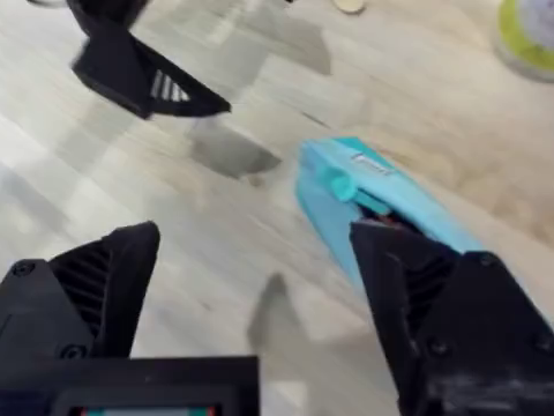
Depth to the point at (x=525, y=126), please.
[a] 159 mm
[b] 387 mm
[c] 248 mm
[b] 387 mm
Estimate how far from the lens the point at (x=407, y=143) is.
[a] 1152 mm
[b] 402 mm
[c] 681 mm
[b] 402 mm
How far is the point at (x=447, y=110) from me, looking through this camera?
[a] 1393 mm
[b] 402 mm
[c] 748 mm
[b] 402 mm
